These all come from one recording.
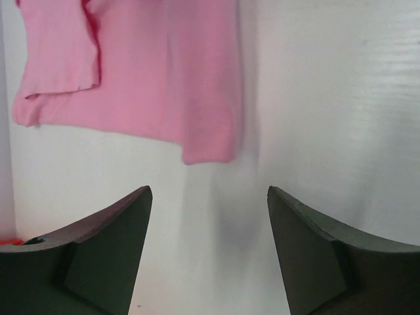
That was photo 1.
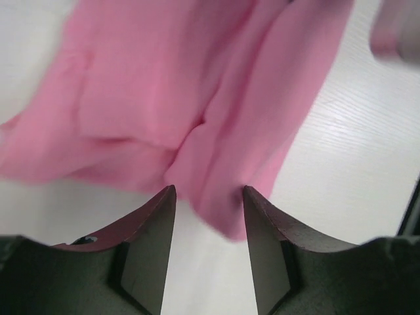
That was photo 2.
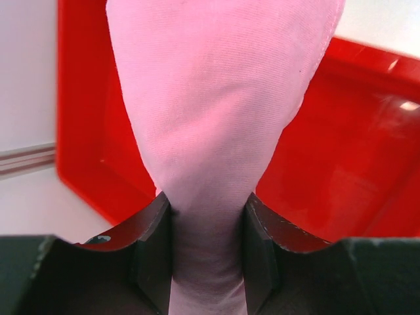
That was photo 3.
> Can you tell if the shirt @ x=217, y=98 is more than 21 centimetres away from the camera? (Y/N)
N.
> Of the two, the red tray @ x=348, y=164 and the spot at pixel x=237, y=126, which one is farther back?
The red tray @ x=348, y=164.
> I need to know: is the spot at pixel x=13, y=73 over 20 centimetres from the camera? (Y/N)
Y.
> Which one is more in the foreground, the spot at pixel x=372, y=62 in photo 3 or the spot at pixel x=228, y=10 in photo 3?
The spot at pixel x=228, y=10 in photo 3.
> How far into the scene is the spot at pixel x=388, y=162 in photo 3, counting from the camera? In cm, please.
22 centimetres.
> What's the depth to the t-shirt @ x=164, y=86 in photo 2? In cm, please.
18 centimetres.
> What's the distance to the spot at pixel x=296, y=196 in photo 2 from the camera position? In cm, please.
24 centimetres.
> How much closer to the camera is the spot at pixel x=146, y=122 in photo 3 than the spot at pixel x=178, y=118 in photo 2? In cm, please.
9 centimetres.
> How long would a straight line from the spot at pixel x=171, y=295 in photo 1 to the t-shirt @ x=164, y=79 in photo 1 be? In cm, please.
21 centimetres.
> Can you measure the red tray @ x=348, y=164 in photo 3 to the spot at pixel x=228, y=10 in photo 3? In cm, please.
20 centimetres.
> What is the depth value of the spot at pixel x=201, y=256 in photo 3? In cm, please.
11 centimetres.
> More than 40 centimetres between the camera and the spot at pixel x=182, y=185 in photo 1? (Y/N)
N.
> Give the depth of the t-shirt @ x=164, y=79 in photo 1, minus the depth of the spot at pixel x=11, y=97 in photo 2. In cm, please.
5 centimetres.
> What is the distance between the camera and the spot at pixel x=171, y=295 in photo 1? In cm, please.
25 centimetres.
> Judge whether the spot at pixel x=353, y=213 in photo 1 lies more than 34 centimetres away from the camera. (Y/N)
N.
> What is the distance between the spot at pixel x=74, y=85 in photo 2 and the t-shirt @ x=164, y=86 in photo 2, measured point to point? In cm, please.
6 centimetres.
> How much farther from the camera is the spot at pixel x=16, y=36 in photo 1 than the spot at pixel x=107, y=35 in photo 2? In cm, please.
26 centimetres.
